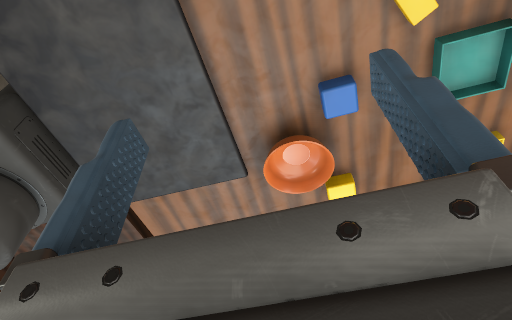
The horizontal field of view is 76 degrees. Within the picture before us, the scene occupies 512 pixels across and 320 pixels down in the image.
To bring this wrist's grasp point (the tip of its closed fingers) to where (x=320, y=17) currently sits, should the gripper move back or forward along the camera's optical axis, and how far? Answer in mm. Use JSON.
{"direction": "forward", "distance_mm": 282}

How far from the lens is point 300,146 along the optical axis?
567mm

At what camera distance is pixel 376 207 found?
6.4 cm

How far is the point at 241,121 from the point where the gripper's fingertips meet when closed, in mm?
389

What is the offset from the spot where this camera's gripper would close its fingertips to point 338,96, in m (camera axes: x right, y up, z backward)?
(0.124, 0.067, -0.325)

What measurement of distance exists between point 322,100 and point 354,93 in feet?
0.152

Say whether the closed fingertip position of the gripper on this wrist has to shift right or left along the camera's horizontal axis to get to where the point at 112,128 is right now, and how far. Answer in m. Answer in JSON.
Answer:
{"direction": "left", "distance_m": 0.062}

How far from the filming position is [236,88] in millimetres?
499

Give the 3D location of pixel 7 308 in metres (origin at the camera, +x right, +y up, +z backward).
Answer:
(-0.054, -0.032, -0.071)

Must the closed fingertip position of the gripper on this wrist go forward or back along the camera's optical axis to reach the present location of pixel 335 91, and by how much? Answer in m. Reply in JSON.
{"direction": "forward", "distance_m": 0.319}

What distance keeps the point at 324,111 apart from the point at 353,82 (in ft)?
0.194

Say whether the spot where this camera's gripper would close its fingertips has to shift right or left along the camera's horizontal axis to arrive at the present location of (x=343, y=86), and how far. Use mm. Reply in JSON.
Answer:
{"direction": "right", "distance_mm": 129}

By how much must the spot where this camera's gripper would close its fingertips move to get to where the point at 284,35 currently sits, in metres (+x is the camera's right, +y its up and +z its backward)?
(0.043, 0.146, -0.297)

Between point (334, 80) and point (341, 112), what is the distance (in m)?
0.049

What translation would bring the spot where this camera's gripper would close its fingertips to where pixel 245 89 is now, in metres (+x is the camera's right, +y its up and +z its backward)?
(-0.013, 0.083, -0.349)

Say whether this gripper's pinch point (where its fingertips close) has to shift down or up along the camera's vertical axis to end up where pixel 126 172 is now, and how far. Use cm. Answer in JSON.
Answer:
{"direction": "down", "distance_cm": 3.1}

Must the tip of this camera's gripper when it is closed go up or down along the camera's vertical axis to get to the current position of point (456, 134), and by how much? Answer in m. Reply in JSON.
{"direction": "down", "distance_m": 0.019}

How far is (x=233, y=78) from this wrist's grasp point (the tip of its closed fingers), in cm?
35.1

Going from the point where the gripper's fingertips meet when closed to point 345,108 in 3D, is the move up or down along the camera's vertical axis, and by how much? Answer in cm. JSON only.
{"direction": "up", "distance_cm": 5.2}

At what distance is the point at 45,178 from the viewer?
52.5 cm
